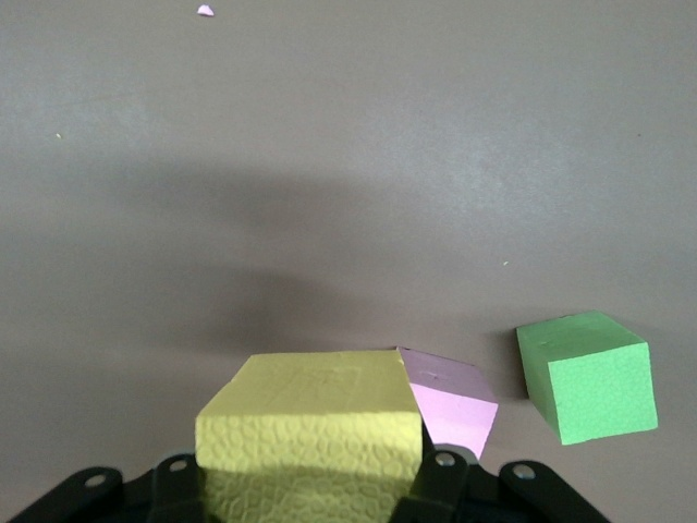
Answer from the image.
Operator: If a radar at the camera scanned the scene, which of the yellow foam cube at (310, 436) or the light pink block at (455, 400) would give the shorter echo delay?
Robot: the yellow foam cube
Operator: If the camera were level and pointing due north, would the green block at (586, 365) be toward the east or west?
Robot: east
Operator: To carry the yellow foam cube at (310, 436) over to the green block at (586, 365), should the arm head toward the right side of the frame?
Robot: yes
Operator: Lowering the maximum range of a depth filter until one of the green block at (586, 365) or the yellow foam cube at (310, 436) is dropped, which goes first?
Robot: the green block
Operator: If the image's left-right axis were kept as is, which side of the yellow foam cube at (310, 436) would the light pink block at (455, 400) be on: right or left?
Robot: right
